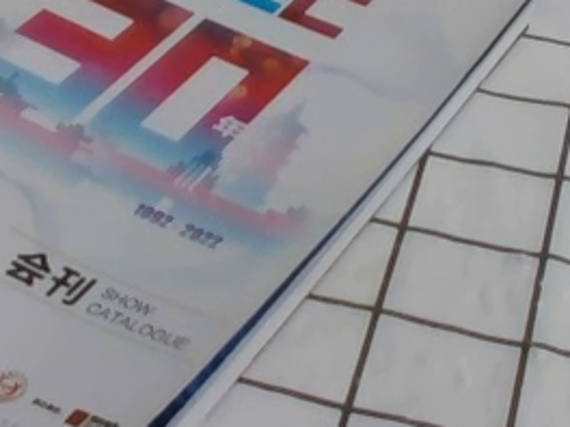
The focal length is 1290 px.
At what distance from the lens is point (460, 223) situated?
448 millimetres

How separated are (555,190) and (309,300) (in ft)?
0.341

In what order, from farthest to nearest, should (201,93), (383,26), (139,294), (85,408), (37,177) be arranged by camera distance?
(383,26) → (201,93) → (37,177) → (139,294) → (85,408)

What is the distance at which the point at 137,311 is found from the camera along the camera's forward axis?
399 mm

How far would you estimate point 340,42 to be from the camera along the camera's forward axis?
1.638 feet

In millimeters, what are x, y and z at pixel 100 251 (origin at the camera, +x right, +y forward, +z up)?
(-59, 417, -12)

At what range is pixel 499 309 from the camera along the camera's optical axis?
0.420 metres

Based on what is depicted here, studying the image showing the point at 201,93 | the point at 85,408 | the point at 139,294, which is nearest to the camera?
the point at 85,408

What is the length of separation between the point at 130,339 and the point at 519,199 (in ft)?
0.499

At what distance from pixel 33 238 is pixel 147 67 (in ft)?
0.308

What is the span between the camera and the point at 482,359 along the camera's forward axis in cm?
40.5

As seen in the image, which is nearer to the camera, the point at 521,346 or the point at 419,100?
the point at 521,346

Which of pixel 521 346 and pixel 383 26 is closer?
pixel 521 346

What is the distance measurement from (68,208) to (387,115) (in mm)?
121

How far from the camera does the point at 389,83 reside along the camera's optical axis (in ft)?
1.588

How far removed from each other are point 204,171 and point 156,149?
0.78 inches

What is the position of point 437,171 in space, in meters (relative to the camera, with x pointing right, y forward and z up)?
(0.055, 0.466, 0.015)

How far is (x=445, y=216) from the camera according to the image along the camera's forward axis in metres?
0.450

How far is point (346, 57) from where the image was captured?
0.493 m

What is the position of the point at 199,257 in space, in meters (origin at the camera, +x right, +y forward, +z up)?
(-0.027, 0.415, -0.014)

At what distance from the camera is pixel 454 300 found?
422mm

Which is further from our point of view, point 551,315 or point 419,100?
point 419,100

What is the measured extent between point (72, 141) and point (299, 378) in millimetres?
123
